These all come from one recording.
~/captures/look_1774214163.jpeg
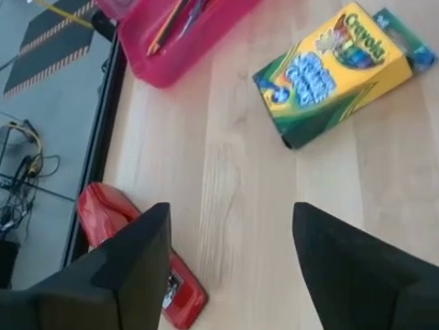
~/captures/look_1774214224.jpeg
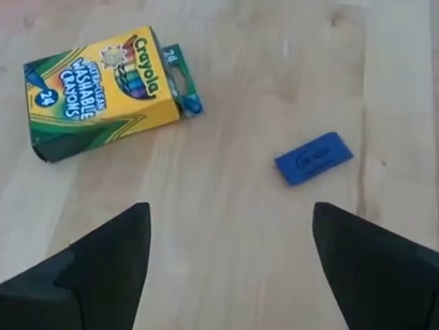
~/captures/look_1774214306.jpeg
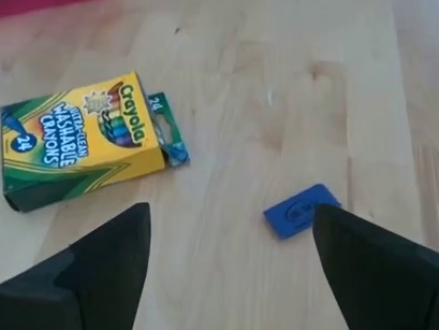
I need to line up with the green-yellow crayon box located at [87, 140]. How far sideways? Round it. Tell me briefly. It comes to 9 cm left.
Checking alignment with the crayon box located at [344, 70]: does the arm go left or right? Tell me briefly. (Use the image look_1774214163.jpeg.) Looks like right.
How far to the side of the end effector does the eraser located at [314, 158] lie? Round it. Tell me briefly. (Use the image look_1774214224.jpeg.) Around 6 cm right.
